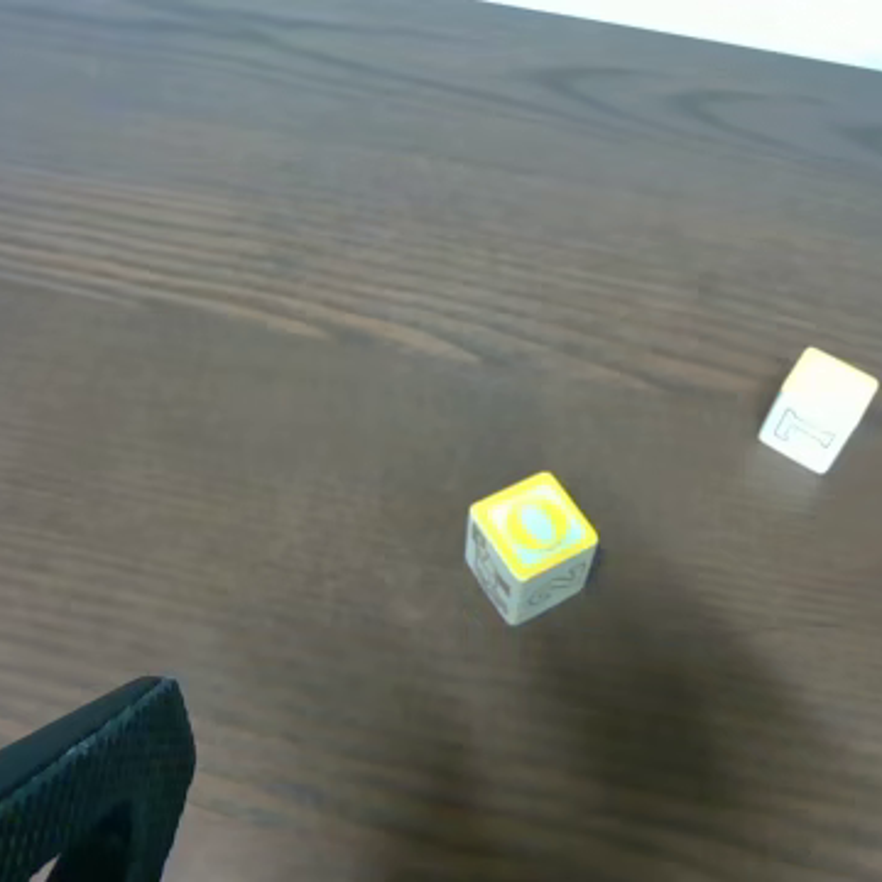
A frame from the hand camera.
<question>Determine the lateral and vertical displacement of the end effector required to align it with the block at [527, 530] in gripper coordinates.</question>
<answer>Shift 0.2 inches left and 2.3 inches down.</answer>
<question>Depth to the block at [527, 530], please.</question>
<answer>I'd say 9.4 inches.</answer>
